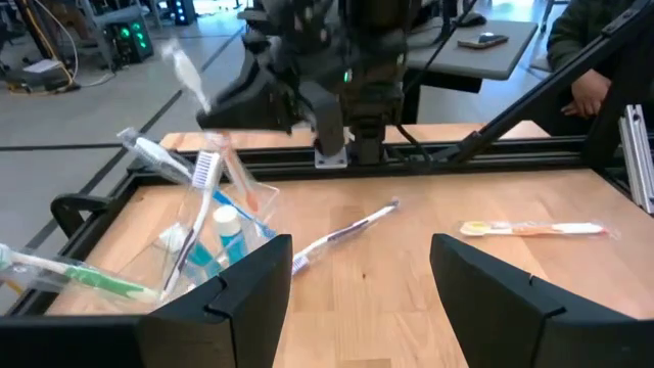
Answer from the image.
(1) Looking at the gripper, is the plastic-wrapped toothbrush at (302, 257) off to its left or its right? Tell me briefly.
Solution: It's left for the plastic-wrapped toothbrush at (302, 257).
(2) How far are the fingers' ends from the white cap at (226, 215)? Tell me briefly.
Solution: Around 224 mm, I'd say.
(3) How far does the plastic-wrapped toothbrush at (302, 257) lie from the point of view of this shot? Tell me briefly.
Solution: Depth: 379 mm.
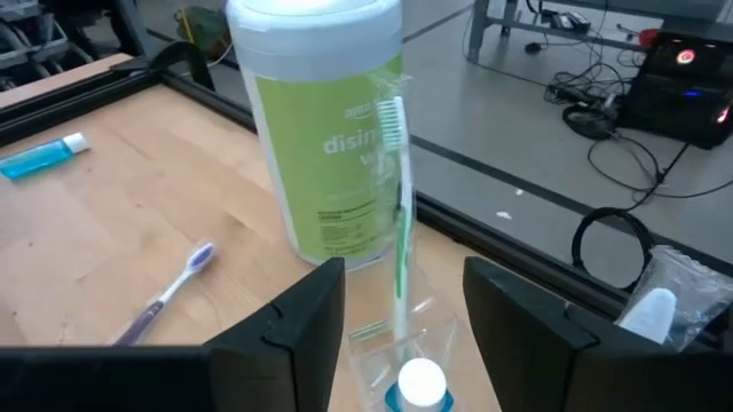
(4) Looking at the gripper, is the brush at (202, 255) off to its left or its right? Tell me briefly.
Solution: It's left for the brush at (202, 255).
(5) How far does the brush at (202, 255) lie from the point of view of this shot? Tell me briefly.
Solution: Depth: 332 mm.
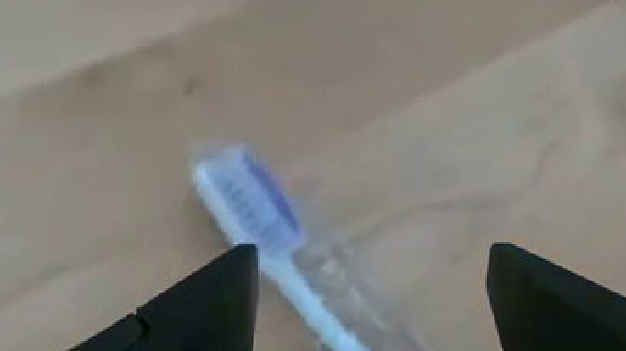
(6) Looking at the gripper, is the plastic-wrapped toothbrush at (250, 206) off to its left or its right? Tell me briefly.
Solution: It's left for the plastic-wrapped toothbrush at (250, 206).
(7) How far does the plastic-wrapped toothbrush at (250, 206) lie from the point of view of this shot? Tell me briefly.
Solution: Depth: 132 mm.
